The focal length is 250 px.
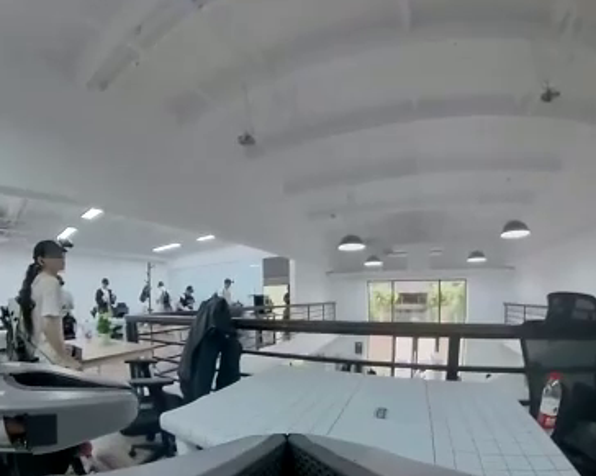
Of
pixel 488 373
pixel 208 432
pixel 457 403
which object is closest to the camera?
pixel 208 432

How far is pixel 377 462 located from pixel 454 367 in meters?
1.314

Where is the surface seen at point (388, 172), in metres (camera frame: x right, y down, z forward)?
(1.523, -1.153, 4.206)

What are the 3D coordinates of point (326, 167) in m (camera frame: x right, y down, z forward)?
(0.468, -1.171, 4.186)

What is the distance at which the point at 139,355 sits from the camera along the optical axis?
1575 millimetres

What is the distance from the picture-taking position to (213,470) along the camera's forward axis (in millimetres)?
54

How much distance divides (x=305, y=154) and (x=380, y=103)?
1336 mm

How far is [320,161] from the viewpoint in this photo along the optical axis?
4.067 meters

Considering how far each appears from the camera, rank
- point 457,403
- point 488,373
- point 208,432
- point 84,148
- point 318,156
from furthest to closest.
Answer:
point 318,156
point 84,148
point 488,373
point 457,403
point 208,432

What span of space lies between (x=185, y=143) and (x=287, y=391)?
10.669 ft

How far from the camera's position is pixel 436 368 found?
3.387 ft

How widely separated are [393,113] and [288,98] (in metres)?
1.323

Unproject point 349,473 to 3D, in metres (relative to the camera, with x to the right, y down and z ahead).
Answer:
(0.018, 0.073, 0.055)

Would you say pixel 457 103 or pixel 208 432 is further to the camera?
pixel 457 103

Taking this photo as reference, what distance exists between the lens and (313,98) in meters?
2.935

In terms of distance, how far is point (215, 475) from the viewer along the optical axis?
0.168 ft

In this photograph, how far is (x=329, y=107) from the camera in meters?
3.056

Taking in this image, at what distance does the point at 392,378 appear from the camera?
989 millimetres

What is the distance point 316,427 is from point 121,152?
316.7cm

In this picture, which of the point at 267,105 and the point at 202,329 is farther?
the point at 267,105

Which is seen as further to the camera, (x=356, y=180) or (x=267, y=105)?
(x=356, y=180)

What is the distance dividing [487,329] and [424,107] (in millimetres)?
2953

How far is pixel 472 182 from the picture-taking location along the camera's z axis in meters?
4.118
